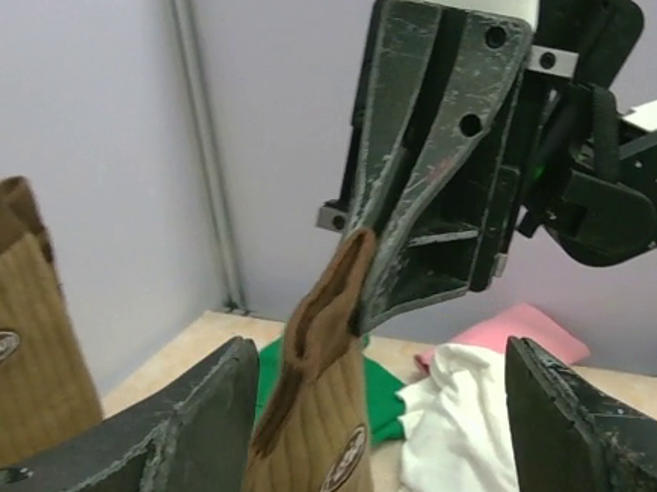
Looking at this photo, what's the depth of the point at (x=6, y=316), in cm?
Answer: approximately 28.8 cm
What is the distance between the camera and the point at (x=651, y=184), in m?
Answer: approximately 0.319 m
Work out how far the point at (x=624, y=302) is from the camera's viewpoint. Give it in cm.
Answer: approximately 80.3 cm
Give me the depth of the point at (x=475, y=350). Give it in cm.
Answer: approximately 70.4 cm
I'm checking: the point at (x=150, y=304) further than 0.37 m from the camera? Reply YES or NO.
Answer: YES
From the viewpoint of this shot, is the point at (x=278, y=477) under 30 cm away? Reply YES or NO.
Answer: YES
